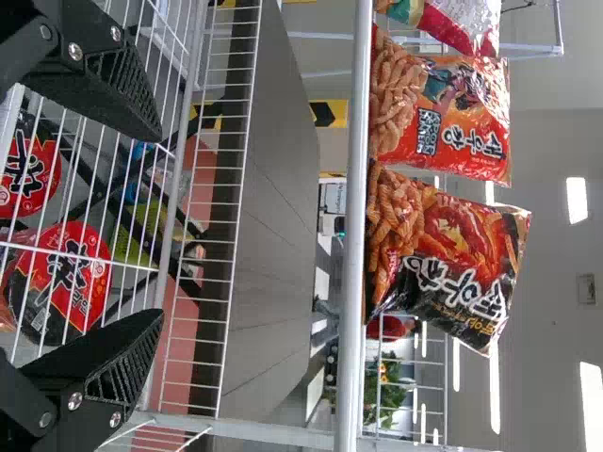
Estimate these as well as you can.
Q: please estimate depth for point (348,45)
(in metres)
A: Around 1.683 metres
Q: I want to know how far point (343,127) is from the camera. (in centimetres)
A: Around 171.9 centimetres
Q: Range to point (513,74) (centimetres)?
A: Around 150.1 centimetres
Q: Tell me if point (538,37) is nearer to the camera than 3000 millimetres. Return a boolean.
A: True
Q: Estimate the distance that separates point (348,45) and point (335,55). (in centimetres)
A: Around 7.0 centimetres
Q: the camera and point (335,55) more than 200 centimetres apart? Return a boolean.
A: False
